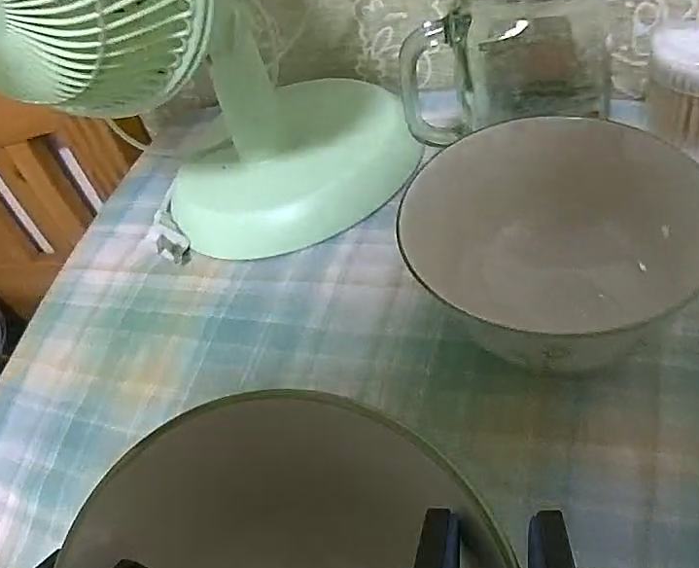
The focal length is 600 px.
Query: Say the depth of point [345, 403]. Use centimetres. Number only.
Result: 13.4
Query: Under 60 centimetres from the camera, point [538, 189]?
Result: Yes
Query: Please report the distance between the lens and point [20, 406]. Use centimetres. Number only.
Result: 32.7
Query: If you measured from the camera, how much farther would point [331, 267] be than point [264, 504]? Use centimetres. Number only.
Result: 17.5
